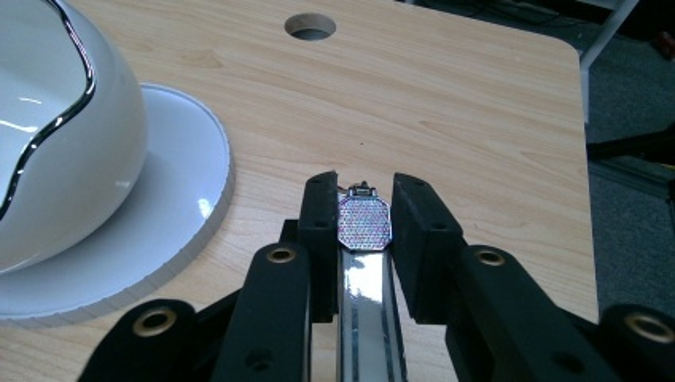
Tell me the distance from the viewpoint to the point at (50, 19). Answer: Along the camera's viewing axis, the point at (50, 19) is 137 millimeters out.
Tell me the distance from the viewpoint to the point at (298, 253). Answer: Along the camera's viewing axis, the point at (298, 253) is 72 millimeters out.
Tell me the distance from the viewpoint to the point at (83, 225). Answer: Along the camera's viewing axis, the point at (83, 225) is 150 millimeters out.
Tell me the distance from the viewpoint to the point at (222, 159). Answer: Along the camera's viewing axis, the point at (222, 159) is 215 millimeters out.
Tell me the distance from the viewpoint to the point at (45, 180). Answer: Along the camera's viewing axis, the point at (45, 180) is 124 millimeters out.
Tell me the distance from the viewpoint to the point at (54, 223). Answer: Along the camera's viewing axis, the point at (54, 223) is 136 millimeters out.
